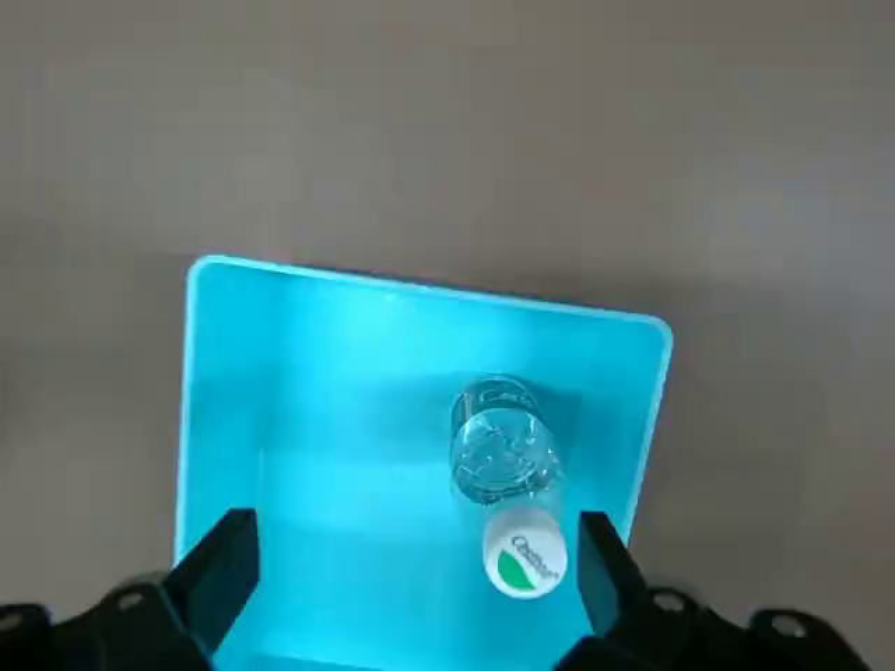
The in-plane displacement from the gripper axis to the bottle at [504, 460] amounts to 0.034 m to the right and 0.024 m down.
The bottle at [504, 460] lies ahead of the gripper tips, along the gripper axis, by 0.117 m.
